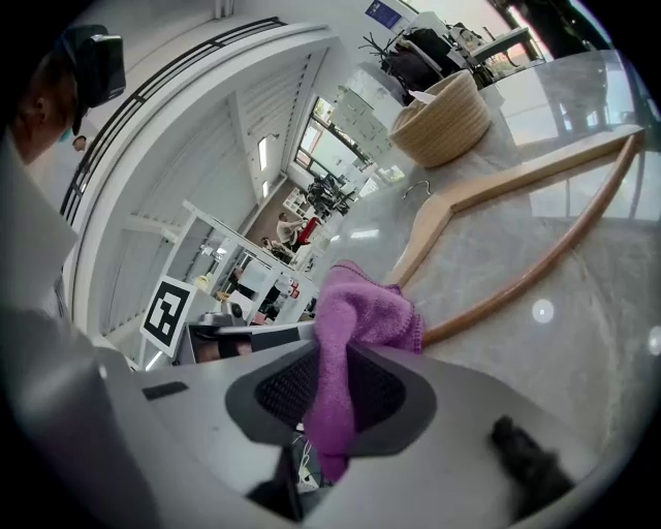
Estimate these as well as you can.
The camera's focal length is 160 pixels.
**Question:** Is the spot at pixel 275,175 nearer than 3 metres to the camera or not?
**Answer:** no

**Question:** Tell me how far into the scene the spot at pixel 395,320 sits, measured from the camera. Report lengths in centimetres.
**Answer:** 10 centimetres or so.

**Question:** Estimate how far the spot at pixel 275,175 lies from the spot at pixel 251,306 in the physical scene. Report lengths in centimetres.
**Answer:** My estimate is 486 centimetres.

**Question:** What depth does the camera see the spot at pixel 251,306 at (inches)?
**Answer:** Its depth is about 51 inches.

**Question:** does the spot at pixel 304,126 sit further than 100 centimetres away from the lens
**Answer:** yes

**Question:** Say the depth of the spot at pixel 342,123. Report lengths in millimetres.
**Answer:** About 2457 millimetres from the camera.

